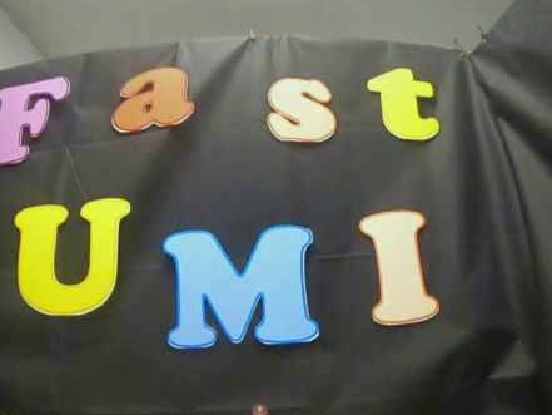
What is the depth value of the spot at (302, 23)?
233.5 centimetres
Less than 200 centimetres between the lens and the spot at (343, 367)? Yes or no?
Yes
how far away is the spot at (71, 367) from the camera in this shot
81.9 centimetres
Measure how far the spot at (332, 327) and the spot at (302, 23) are from each other.
221.9 centimetres
Tell me the distance from the camera to the spot at (423, 237).
93.0 centimetres
what's the real distance the spot at (71, 367) to the spot at (147, 241)
40.8 centimetres
